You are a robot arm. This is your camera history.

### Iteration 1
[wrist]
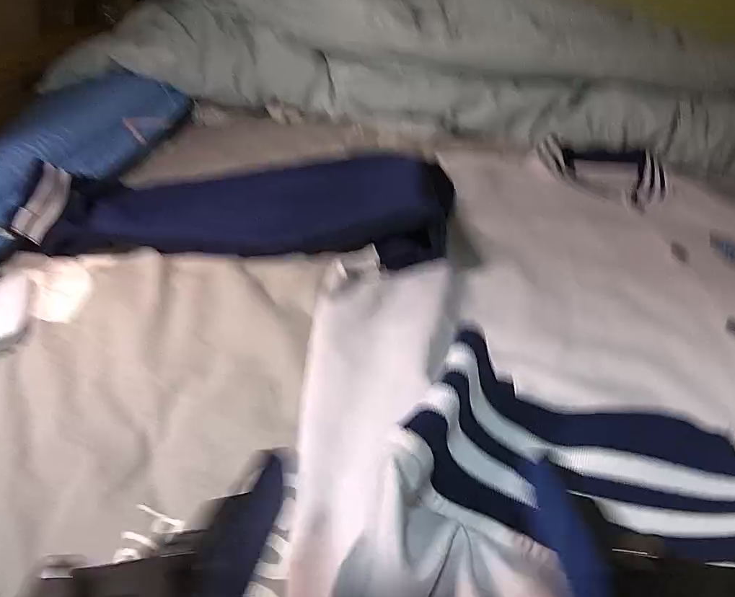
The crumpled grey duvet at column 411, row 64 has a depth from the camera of 58.1 centimetres.
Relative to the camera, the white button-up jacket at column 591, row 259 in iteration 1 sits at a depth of 36.5 centimetres.

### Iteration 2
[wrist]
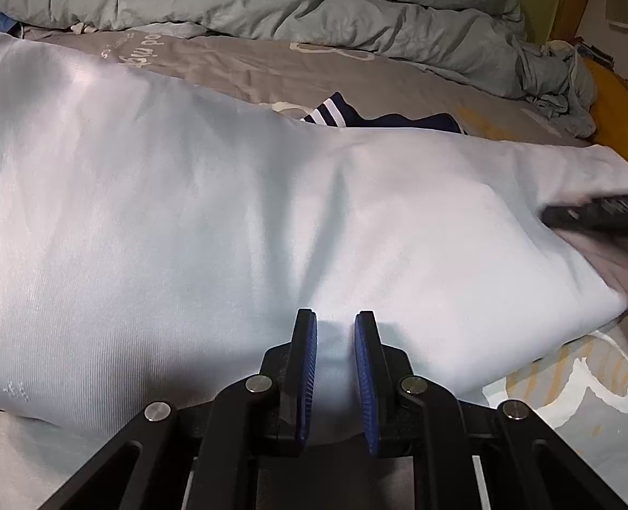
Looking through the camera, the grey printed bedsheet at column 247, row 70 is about 37.4 centimetres away.
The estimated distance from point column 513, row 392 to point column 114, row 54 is 54.9 centimetres.

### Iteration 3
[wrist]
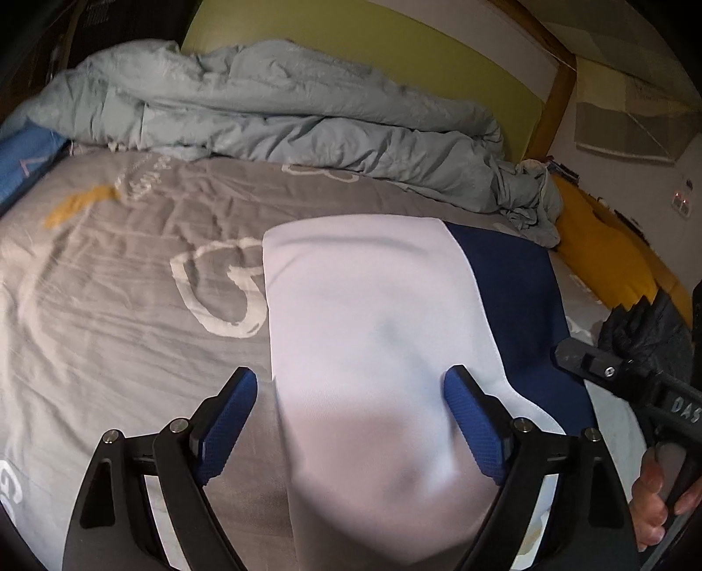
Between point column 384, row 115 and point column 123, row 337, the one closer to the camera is point column 123, row 337.

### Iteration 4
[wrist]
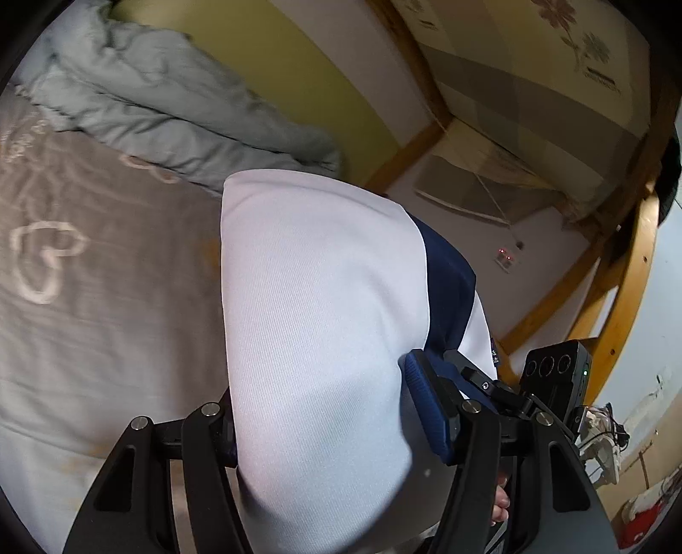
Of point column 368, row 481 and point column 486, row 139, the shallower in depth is point column 368, row 481.
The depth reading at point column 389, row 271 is 12.5 centimetres.
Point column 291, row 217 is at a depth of 11.7 centimetres.
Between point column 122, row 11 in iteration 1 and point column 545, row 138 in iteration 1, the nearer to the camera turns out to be point column 545, row 138 in iteration 1.
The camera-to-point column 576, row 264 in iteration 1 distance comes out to 35.6 centimetres.
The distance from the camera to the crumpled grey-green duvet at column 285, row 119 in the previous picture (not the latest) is 43.7 centimetres.
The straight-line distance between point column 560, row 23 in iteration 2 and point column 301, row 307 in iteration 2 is 151.8 centimetres.
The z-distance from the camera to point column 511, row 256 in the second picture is 16.0 centimetres.
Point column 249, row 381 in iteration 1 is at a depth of 23.8 centimetres.
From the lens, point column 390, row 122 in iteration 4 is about 109.8 centimetres away.
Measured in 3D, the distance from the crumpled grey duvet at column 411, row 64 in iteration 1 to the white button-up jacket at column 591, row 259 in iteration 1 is 40.0 centimetres.
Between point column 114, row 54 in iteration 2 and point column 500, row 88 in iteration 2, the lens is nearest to point column 114, row 54 in iteration 2.
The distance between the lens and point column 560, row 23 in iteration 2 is 80.2 centimetres.
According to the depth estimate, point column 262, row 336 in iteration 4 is 9.0 centimetres from the camera.
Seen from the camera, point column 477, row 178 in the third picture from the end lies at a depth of 20.2 centimetres.
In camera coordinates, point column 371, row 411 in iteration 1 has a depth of 20.5 centimetres.
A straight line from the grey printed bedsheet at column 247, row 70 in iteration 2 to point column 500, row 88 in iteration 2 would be 57.5 centimetres long.
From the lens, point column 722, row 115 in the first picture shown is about 52.7 centimetres away.
